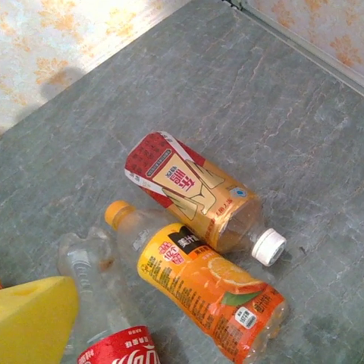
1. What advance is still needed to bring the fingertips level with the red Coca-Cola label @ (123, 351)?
83 mm.
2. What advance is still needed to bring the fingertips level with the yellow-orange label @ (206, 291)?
102 mm.
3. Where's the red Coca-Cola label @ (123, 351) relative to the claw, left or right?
Left.
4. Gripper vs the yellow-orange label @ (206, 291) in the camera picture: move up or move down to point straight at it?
Down.
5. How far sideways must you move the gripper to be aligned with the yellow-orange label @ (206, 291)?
Left by 14 mm.
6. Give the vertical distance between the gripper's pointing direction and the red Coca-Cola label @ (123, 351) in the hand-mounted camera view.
Down by 155 mm.
